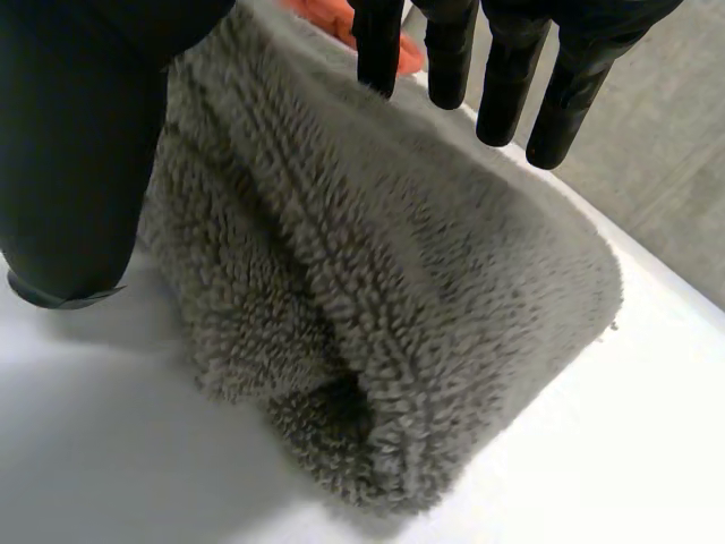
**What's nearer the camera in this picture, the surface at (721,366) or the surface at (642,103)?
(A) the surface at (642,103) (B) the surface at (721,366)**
(B) the surface at (721,366)

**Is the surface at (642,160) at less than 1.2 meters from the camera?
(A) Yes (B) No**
(A) Yes

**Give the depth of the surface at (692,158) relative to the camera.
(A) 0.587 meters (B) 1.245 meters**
(A) 0.587 meters

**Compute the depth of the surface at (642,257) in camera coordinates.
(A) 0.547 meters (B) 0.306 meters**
(A) 0.547 meters

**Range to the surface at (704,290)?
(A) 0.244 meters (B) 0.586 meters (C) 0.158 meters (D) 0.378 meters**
(B) 0.586 meters

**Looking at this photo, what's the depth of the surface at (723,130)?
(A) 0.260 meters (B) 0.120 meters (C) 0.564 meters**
(C) 0.564 meters

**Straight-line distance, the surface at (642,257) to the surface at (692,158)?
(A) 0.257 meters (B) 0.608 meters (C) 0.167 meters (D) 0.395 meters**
(C) 0.167 meters

